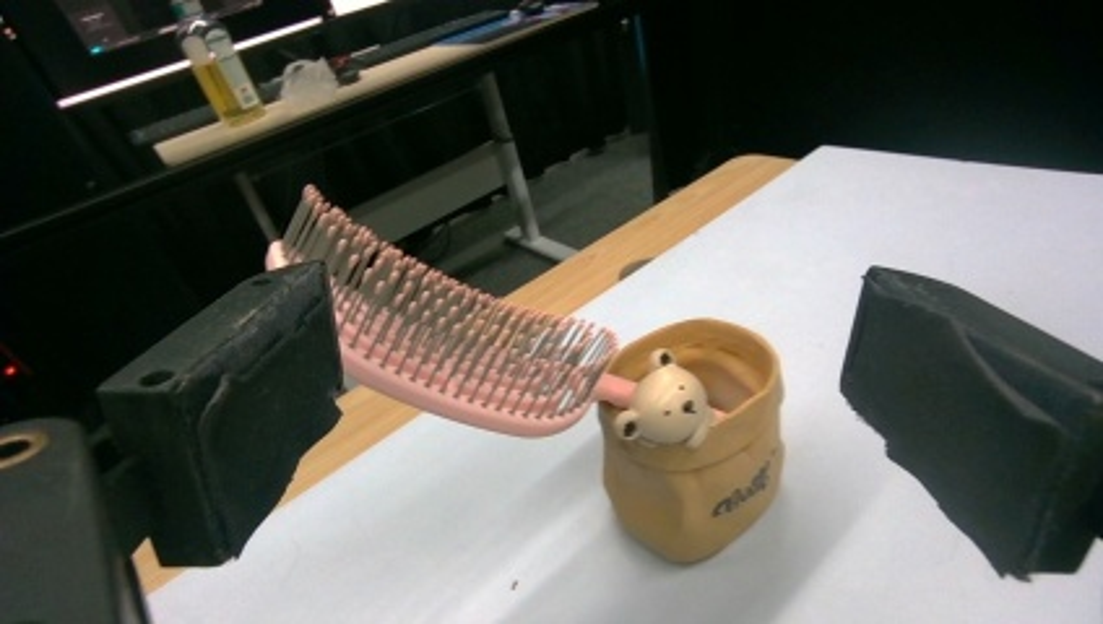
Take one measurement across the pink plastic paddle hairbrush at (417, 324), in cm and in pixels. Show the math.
Physical size ~ 11.1 cm
Edges: (268, 252), (589, 407)
Apparent size = sqrt((589 - 268)**2 + (407 - 252)**2) = 356 px
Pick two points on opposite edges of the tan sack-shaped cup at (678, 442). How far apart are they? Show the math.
Physical size ~ 7.5 cm
Edges: (604, 442), (781, 442)
Apparent size = 781 - 604 = 177 px
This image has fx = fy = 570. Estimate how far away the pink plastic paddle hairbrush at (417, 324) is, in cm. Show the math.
Distance from the camera = focal length * physical size / apparent size = 570 * 11.1 / 356 = 17.8 cm
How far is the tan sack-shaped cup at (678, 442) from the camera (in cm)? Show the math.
Distance from the camera = focal length * physical size / apparent size = 570 * 7.5 / 177 = 24.2 cm
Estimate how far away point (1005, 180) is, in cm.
43.8
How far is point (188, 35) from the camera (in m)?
1.017
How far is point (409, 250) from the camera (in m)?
2.118
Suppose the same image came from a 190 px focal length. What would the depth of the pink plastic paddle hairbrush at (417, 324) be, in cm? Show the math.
Distance from the camera = focal length * physical size / apparent size = 190 * 11.1 / 356 = 5.9 cm
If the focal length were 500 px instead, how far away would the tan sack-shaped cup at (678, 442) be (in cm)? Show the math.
Distance from the camera = focal length * physical size / apparent size = 500 * 7.5 / 177 = 21.2 cm
